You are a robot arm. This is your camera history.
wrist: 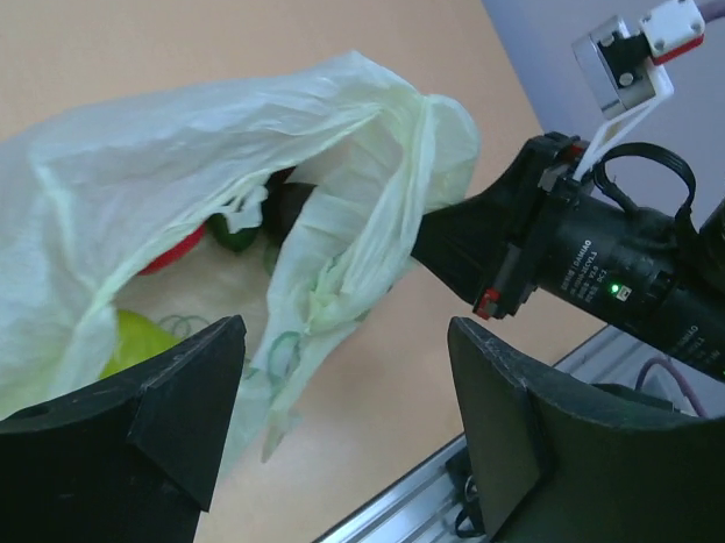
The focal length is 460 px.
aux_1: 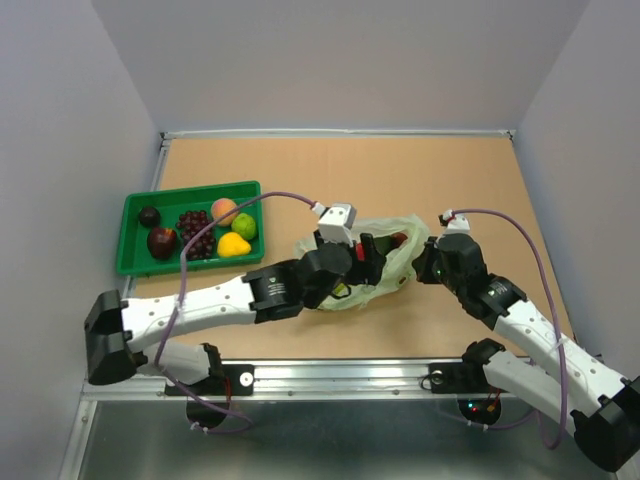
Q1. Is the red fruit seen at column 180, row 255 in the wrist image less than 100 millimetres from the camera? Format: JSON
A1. {"result": false}

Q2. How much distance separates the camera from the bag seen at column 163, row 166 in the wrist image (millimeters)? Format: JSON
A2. {"result_mm": 192}

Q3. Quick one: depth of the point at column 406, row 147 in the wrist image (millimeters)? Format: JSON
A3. {"result_mm": 253}

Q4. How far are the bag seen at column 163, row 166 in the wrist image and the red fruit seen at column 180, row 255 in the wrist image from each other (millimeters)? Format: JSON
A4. {"result_mm": 159}

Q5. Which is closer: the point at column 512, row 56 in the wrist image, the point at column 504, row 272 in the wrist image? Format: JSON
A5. {"result": "point at column 504, row 272 in the wrist image"}

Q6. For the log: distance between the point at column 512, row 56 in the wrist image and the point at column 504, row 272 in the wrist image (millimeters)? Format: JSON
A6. {"result_mm": 526}

